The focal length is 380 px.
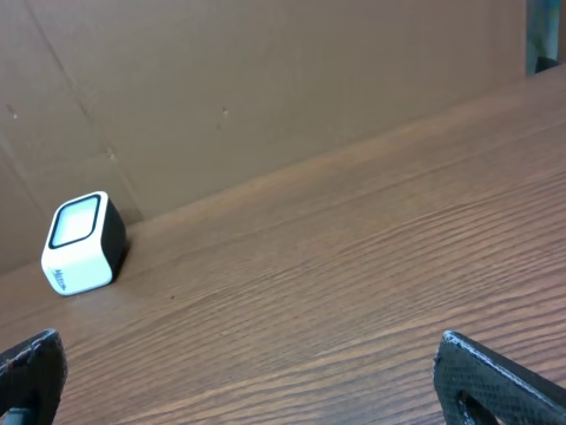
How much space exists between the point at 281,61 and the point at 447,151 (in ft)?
0.871

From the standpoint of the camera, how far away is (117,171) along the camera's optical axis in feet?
1.956

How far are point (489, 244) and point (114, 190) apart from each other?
529 mm

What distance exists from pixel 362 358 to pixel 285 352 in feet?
0.206

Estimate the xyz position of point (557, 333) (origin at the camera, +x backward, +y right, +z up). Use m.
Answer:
(-0.273, 0.183, -0.081)

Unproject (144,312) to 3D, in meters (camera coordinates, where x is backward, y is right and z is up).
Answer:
(-0.418, -0.156, -0.112)

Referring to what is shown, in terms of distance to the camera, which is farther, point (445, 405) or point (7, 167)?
point (7, 167)

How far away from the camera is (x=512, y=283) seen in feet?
1.042

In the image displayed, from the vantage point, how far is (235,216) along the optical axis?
547 mm

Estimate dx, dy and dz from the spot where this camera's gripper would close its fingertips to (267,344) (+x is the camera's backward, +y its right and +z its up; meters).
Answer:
(-0.238, -0.005, -0.080)

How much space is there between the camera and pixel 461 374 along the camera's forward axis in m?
0.087

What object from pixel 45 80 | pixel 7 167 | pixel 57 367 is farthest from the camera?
pixel 7 167

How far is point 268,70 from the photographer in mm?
570

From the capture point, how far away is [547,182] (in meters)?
0.413

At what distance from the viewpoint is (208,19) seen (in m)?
0.524

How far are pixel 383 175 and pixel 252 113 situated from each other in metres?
0.220

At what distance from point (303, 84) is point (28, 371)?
1.864 ft

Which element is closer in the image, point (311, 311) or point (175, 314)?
point (311, 311)

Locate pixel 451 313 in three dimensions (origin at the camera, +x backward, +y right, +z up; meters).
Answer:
(-0.309, 0.130, -0.078)

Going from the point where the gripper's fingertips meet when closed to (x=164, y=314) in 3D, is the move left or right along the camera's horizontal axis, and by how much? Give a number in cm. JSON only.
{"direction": "left", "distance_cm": 12.0}

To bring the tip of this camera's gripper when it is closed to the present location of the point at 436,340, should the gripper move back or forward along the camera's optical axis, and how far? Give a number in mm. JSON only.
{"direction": "forward", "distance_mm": 197}

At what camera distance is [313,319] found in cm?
34.2

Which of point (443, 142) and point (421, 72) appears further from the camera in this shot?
point (421, 72)

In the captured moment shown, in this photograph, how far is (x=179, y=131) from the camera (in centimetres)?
58.7

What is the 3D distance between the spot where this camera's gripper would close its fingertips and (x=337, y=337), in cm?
24.0

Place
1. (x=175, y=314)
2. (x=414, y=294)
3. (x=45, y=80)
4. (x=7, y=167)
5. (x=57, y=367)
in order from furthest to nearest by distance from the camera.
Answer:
(x=7, y=167)
(x=45, y=80)
(x=175, y=314)
(x=414, y=294)
(x=57, y=367)

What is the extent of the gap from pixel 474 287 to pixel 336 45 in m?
0.402
